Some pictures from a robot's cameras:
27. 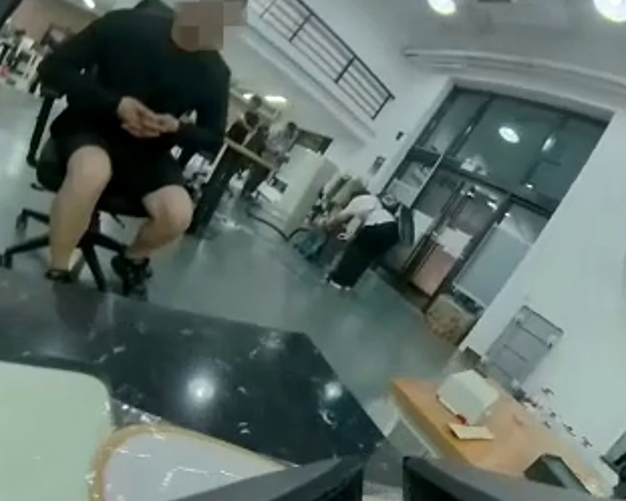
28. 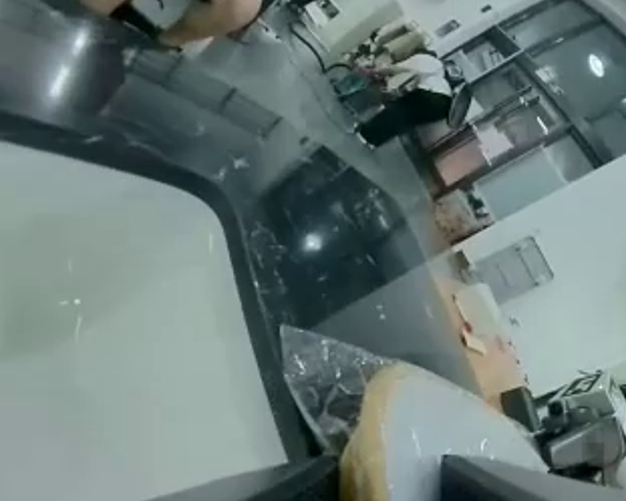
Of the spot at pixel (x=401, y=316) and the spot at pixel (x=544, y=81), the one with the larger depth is the spot at pixel (x=544, y=81).
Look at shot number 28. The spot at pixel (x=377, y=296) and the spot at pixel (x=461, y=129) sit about 16.9 ft from each other.
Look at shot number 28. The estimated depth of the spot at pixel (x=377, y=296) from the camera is 0.7 ft.
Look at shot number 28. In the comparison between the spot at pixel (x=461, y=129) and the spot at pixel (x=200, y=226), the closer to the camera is the spot at pixel (x=200, y=226).
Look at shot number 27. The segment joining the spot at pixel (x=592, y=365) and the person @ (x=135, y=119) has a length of 13.9 ft.
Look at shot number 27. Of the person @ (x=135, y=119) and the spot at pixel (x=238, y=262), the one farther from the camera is the spot at pixel (x=238, y=262).
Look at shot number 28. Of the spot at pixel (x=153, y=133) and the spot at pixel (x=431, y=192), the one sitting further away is the spot at pixel (x=431, y=192).
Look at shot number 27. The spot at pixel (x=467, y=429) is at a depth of 2.0 ft.
